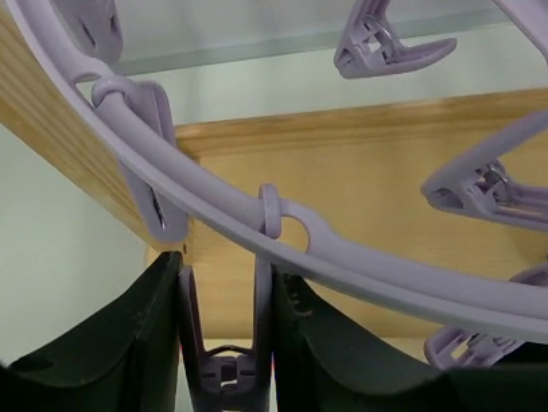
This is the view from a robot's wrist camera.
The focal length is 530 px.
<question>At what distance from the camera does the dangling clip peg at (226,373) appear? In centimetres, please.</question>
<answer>13.4 cm</answer>
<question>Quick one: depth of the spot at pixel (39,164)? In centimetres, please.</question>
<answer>62.5 cm</answer>
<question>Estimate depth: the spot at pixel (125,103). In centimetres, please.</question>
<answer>11.5 cm</answer>
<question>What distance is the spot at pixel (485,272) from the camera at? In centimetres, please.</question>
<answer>49.0 cm</answer>
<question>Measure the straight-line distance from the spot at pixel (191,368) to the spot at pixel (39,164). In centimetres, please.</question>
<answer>56.8 cm</answer>
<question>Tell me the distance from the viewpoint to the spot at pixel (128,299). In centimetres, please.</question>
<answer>10.6 cm</answer>
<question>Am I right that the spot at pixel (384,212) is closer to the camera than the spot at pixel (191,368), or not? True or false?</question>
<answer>false</answer>
